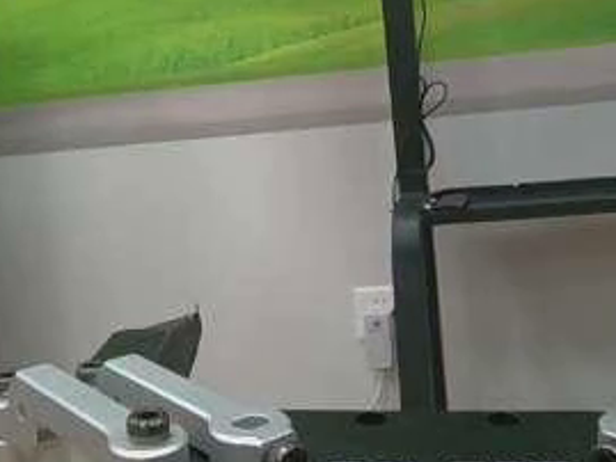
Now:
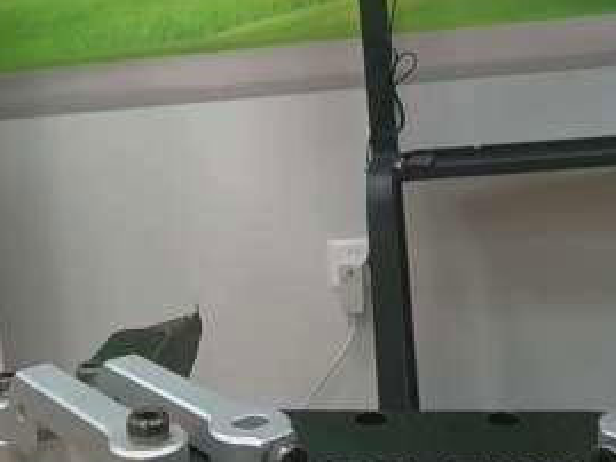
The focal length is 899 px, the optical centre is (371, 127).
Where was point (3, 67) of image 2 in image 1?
[6, 100]
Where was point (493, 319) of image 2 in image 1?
[535, 375]
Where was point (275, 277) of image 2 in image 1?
[296, 327]
